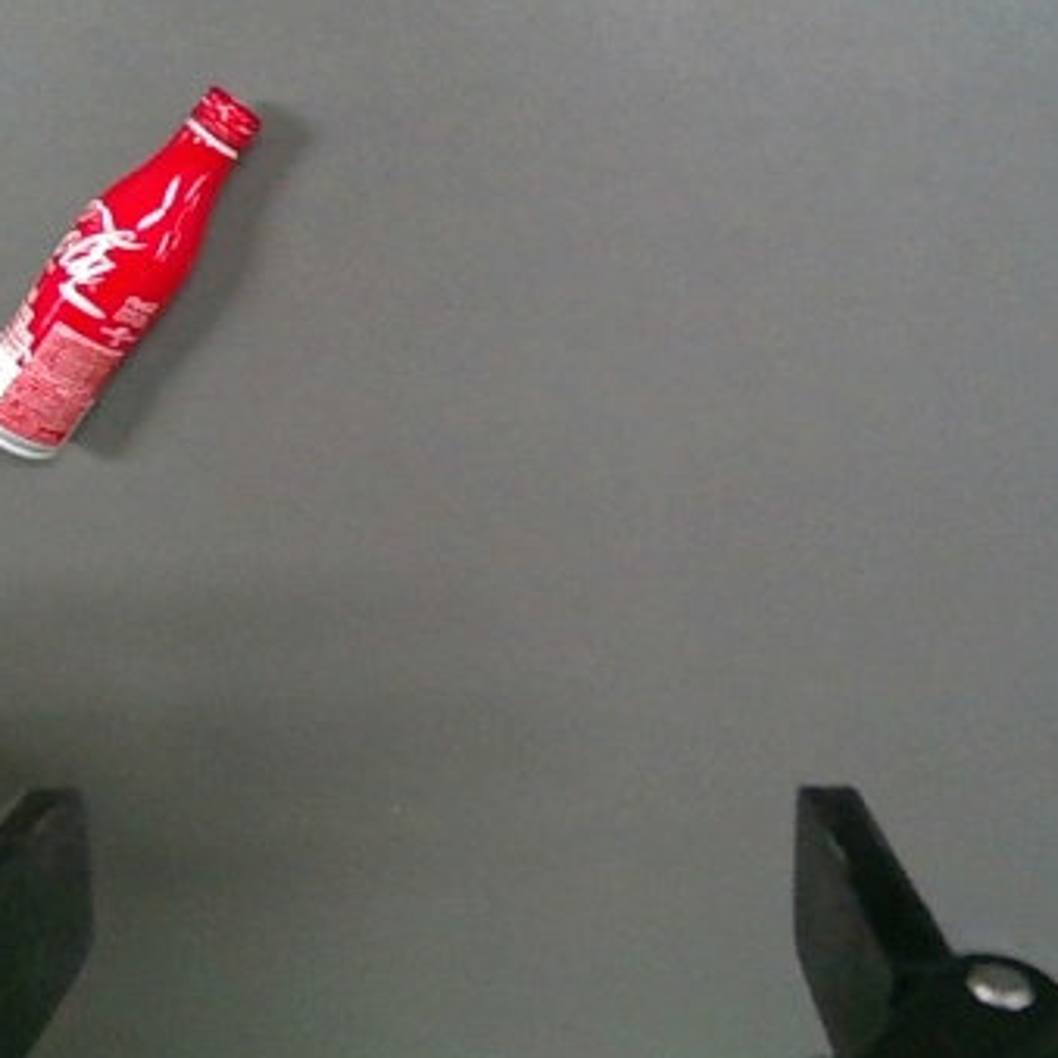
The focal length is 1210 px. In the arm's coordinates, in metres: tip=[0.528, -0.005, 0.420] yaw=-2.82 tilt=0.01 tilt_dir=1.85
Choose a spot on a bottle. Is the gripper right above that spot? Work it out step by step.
Bottle: at (120, 269)
Spot straight below the gripper: (489, 386)
Offset right in the image ~ -0.158 m
Offset up in the image ~ 0.061 m
Image right, in the arm's axes = (cos(yaw), sin(yaw)) = (cos(-2.82), sin(-2.82)) = (-0.949, -0.316)
Image up, in the arm's axes = (-sin(yaw), cos(yaw)) = (0.316, -0.949)
Move = offset right * image right + offset up * image up = -0.158 * (-0.949, -0.316) + 0.061 * (0.316, -0.949) = (0.169, -0.008) m
Goal = tip + move = (0.528, -0.005) + (0.169, -0.008) = (0.697, -0.013) m
Length of the move = sqrt(0.169**2 + (-0.008)**2) = 0.169 m
Lined up (within 0.02 m)? 0.169 >= 0.02, so no
